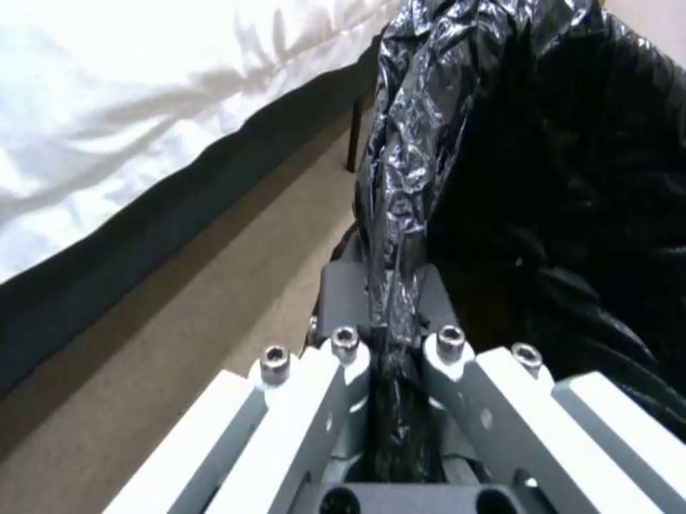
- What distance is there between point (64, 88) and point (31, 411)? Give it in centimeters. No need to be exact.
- 42 centimeters
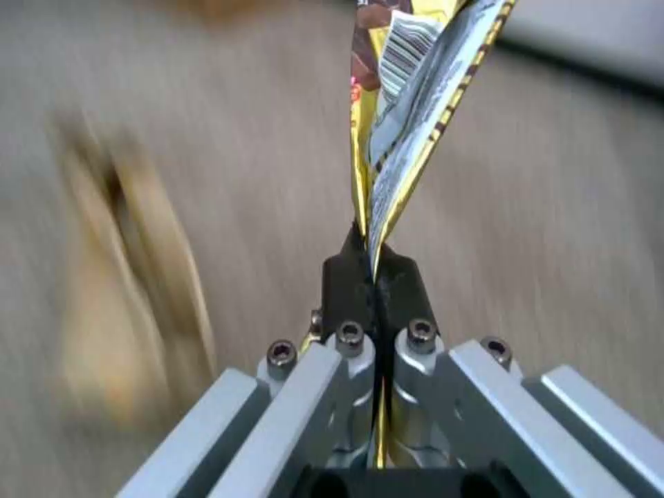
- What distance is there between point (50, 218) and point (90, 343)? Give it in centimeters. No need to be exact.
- 16 centimeters
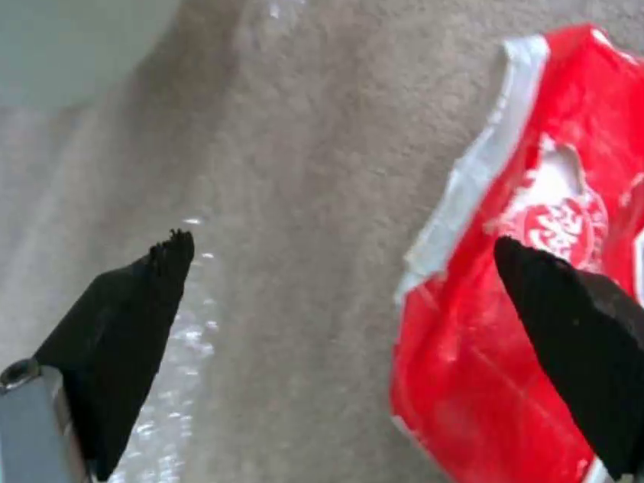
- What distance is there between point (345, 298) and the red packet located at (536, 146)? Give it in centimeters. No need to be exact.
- 11 centimeters
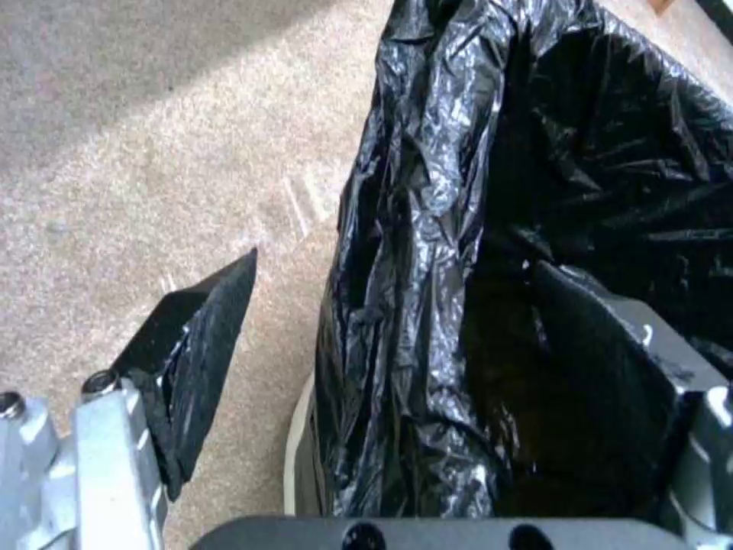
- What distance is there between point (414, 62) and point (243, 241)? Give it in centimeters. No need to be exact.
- 27 centimeters
